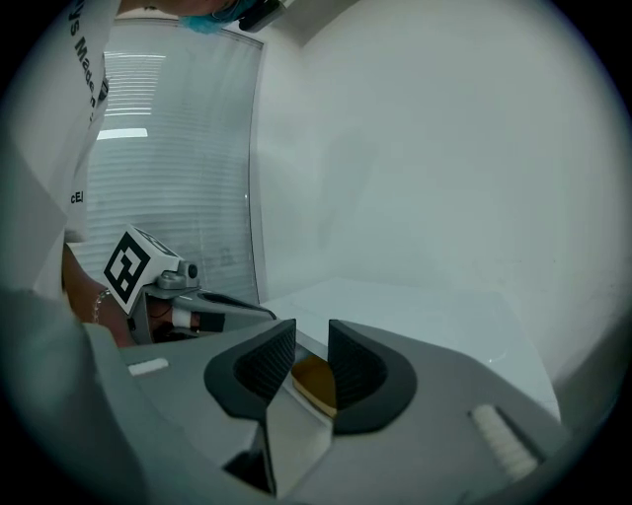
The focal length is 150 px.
What is the distance between the camera and the plain white wall at 424,148 in mm? Use a full sentence. The plain white wall at 424,148 sits 309 mm from the camera.
Compute the norm of the vector from the plain white wall at 424,148 to the surface at 388,209. In mm, please. Use a full sentence. The vector from the plain white wall at 424,148 to the surface at 388,209 has a length of 206 mm.
What is the true 3D distance from the surface at 346,315 to the surface at 362,137 in mm? Use a full sentence. The surface at 362,137 lies at a distance from the surface at 346,315 of about 550 mm.
What is the true 3D distance from the surface at 235,243 to the surface at 406,275 in mm? Use a full sentence. In the real scene, the surface at 235,243 and the surface at 406,275 are separated by 538 mm, point to point.
camera to the surface at 361,353 distance pls
In mm, please. Tell me briefly. The surface at 361,353 is at a depth of 66 mm.
Estimate the distance between the camera and the surface at 388,209. In mm, please. Use a full sentence. Along the camera's viewing axis, the surface at 388,209 is 417 mm out.
